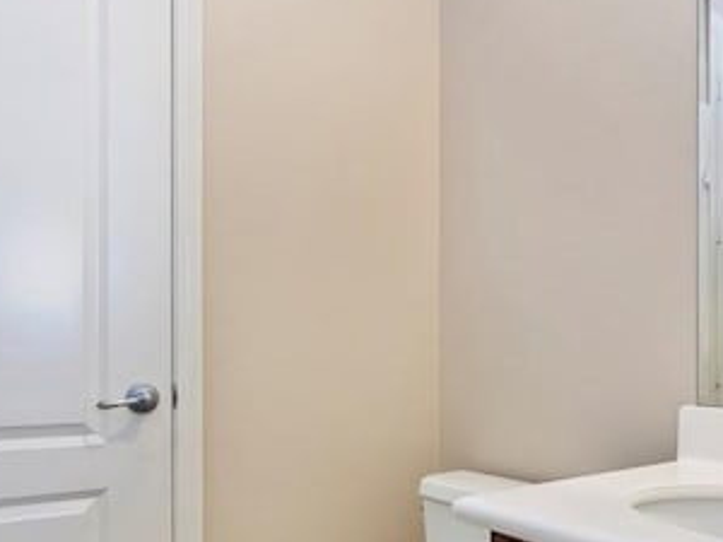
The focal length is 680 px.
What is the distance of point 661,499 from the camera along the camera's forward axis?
0.86 m

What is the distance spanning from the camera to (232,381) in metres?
1.55

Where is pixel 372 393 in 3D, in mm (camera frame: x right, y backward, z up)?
(32, -1718, -321)

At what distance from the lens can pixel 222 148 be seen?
160 cm

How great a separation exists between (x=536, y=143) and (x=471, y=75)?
12.8 inches

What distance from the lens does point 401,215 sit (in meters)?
1.82

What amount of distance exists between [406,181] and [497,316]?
45cm

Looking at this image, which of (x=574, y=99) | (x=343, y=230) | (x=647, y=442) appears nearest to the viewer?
(x=647, y=442)

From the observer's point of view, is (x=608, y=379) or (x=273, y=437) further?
(x=273, y=437)

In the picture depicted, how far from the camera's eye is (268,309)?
162 cm

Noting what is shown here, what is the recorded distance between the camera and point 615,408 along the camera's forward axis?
4.26ft

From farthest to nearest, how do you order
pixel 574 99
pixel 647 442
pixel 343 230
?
pixel 343 230 → pixel 574 99 → pixel 647 442

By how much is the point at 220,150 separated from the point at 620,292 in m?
0.92

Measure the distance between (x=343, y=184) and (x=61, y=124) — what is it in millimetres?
621

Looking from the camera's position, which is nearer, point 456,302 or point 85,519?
point 85,519

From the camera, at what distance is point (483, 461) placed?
162 cm

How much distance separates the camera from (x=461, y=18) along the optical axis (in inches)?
72.7

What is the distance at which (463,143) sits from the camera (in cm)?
180

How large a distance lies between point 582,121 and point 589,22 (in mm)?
199

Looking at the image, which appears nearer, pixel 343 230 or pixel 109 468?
pixel 109 468

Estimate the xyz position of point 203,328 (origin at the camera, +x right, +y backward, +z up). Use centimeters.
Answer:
(-34, -153, -14)

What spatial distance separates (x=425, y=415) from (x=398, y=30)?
102cm

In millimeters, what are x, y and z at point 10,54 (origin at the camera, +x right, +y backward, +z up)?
(-662, -1441, 402)
